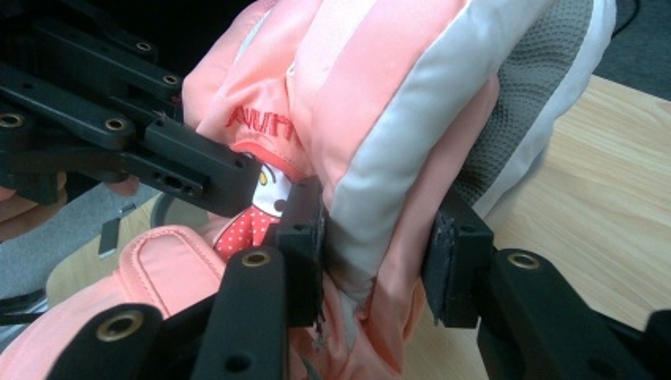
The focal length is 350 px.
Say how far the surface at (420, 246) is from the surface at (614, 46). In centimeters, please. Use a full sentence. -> In the real scene, the surface at (420, 246) and the surface at (614, 46) are separated by 155.2 cm, point to point.
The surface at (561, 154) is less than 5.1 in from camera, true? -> Nope.
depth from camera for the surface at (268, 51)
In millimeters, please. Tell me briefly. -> The depth of the surface at (268, 51) is 92 mm.
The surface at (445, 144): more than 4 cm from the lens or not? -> Yep.
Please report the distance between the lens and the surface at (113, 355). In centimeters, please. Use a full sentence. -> The distance from the camera to the surface at (113, 355) is 4.6 cm.
